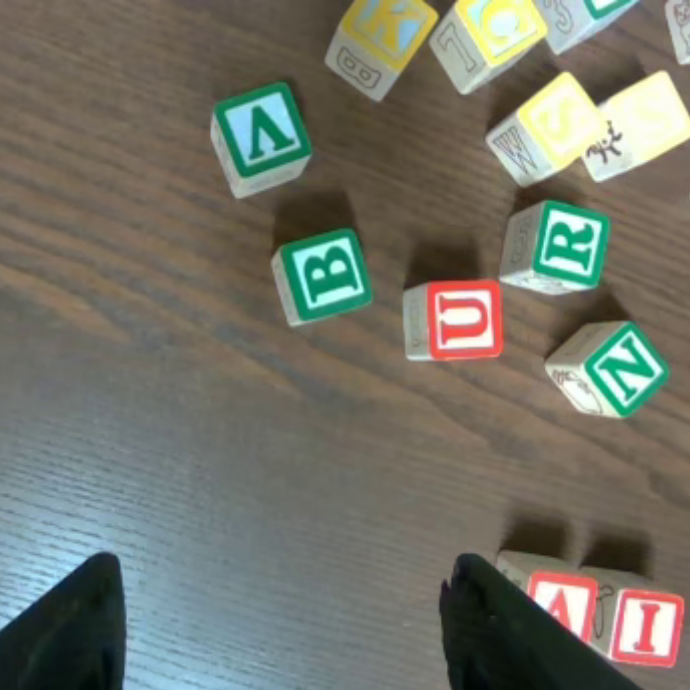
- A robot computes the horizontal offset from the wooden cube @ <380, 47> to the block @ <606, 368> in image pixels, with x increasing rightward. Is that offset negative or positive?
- positive
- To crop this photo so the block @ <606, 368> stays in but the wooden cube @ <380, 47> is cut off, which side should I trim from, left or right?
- left
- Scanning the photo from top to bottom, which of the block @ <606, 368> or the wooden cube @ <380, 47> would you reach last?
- the block
